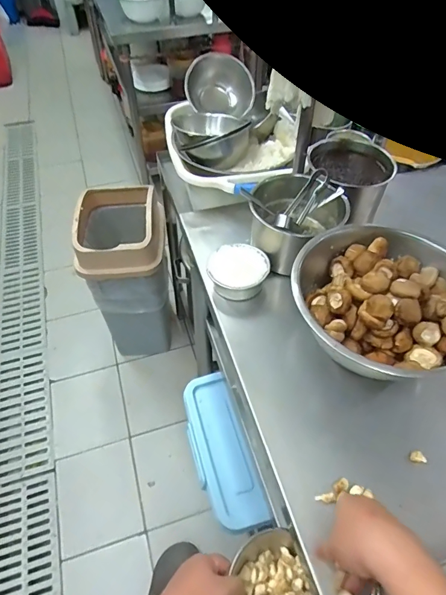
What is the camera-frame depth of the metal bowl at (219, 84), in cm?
103.0
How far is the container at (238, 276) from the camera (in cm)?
77.1
